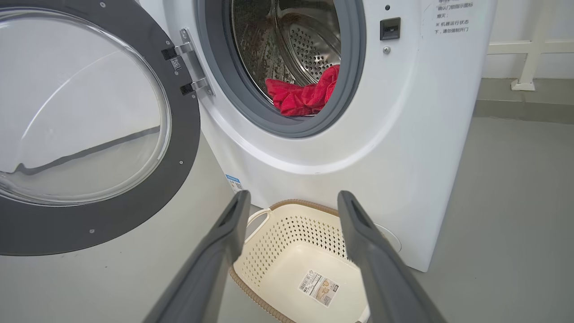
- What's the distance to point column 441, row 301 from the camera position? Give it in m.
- Estimated at 0.429 metres.
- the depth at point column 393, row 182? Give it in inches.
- The depth is 14.1 inches.
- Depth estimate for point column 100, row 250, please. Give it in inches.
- Approximately 31.6 inches.
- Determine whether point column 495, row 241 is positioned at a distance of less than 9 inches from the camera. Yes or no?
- No
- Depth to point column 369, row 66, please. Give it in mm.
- Maybe 288 millimetres.
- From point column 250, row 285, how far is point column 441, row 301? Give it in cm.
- Best guess: 39.5 centimetres.
